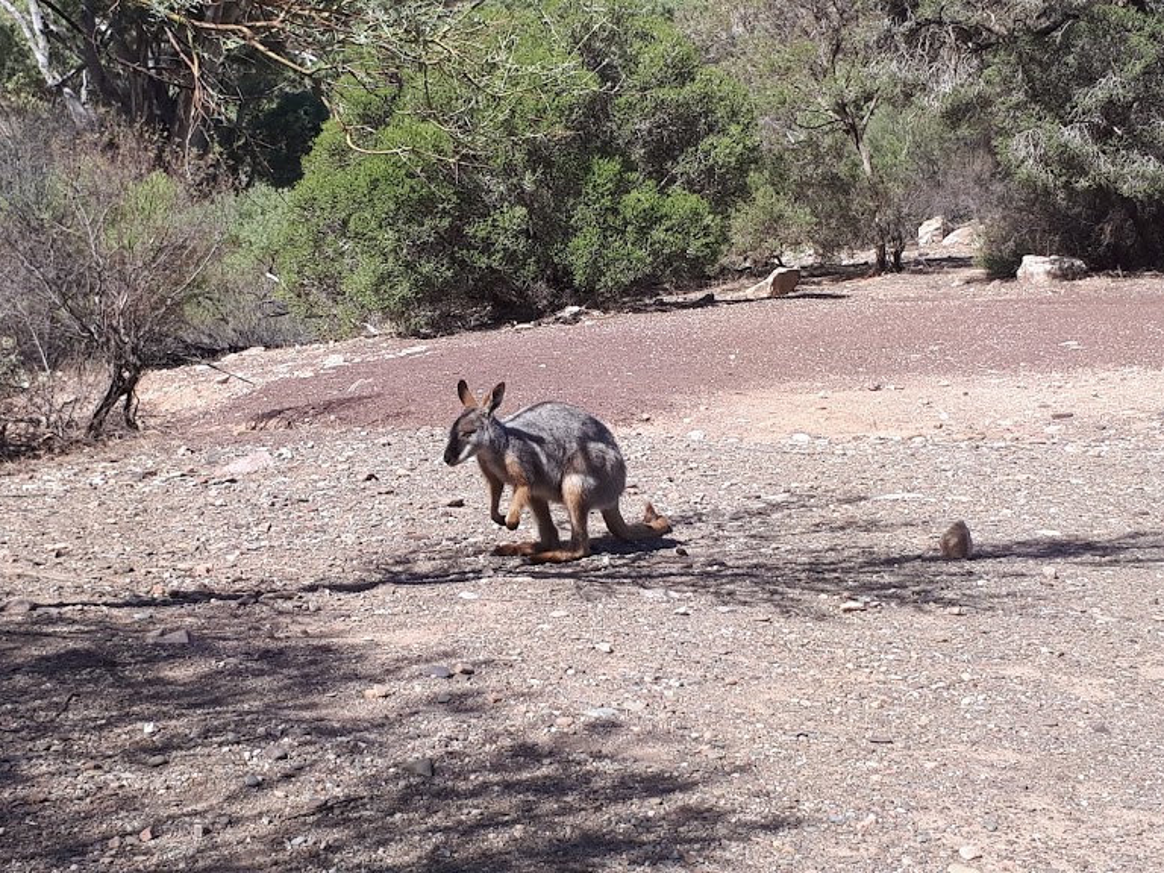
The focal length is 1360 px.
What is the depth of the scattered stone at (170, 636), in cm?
639.5
